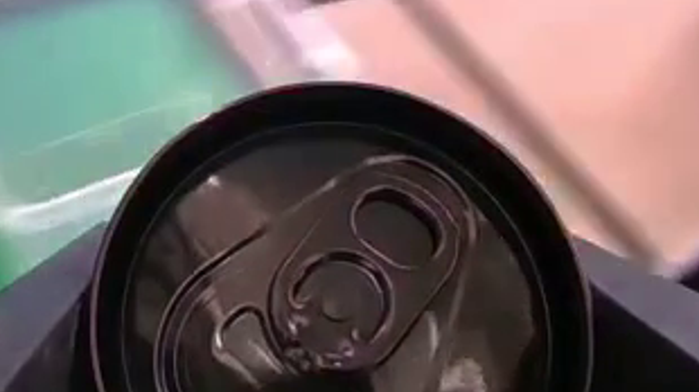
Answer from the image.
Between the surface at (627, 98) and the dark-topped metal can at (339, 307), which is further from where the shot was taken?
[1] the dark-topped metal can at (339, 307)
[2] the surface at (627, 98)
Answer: 2
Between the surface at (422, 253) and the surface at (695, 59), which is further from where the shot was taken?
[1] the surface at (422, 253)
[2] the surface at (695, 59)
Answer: 2
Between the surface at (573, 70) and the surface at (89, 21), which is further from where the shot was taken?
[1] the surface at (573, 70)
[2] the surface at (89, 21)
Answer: 1
